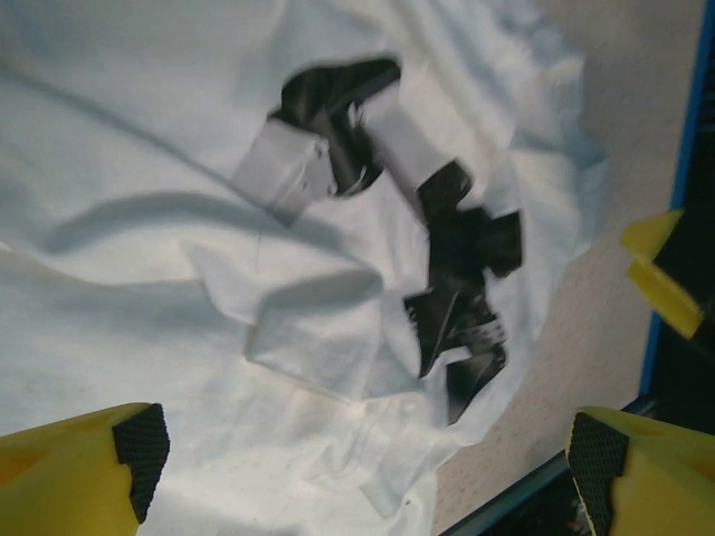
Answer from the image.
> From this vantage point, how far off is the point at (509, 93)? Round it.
about 29 centimeters
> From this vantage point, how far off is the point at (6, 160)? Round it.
about 15 centimeters
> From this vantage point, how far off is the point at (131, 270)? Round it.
about 18 centimeters
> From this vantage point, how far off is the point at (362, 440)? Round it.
about 24 centimeters
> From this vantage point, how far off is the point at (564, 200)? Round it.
about 33 centimeters
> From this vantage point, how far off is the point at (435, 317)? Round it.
about 26 centimeters
